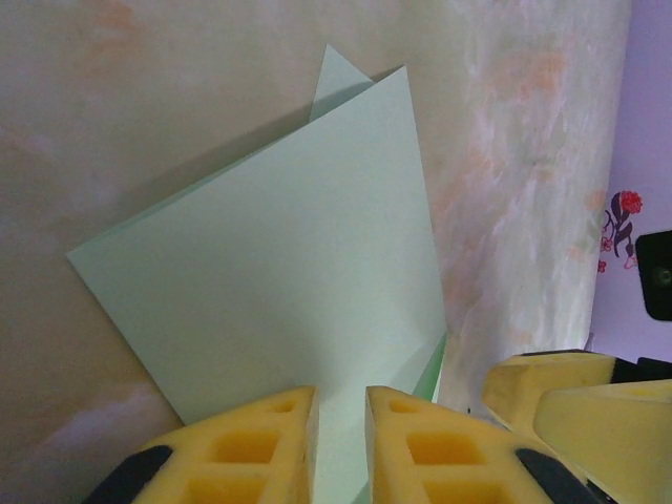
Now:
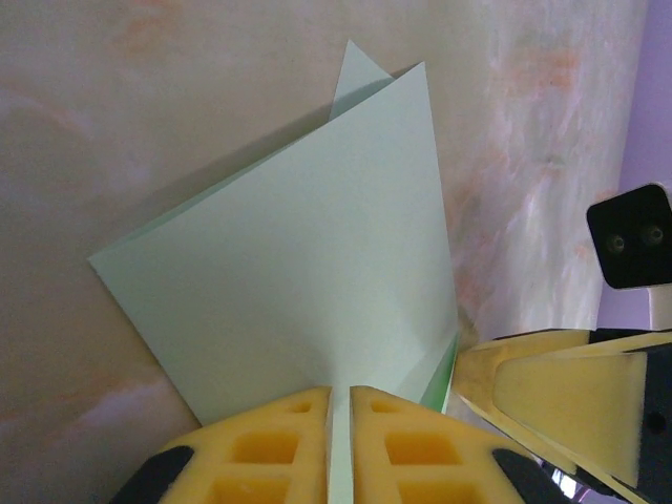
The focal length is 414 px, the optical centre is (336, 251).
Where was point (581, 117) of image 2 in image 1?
[566, 119]
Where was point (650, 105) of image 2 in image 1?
[637, 106]
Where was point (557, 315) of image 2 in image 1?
[548, 316]
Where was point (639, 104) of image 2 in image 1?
[626, 105]
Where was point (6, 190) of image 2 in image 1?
out of view
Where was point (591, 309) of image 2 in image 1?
[584, 309]
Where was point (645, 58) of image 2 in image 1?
[630, 59]
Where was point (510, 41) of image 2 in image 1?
[489, 47]
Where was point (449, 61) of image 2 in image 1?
[427, 69]
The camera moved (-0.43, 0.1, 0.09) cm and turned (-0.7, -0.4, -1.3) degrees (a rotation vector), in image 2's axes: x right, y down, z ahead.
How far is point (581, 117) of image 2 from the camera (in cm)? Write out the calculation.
Match in image 1: (566, 119)
Lens distortion: small
Without the rotation = (566, 119) rotated by (0.7, 0.4, 1.3) degrees = (574, 118)
Parallax in x = 574 - 581 = -7 px, too small to triangulate
Depth by eye: about 27.5 cm
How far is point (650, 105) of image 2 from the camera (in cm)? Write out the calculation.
Match in image 1: (637, 106)
Lens distortion: small
Without the rotation = (637, 106) rotated by (0.7, 0.4, 1.3) degrees = (646, 107)
Parallax in x = 646 - 650 = -4 px, too small to triangulate
Depth by eye: about 49.2 cm
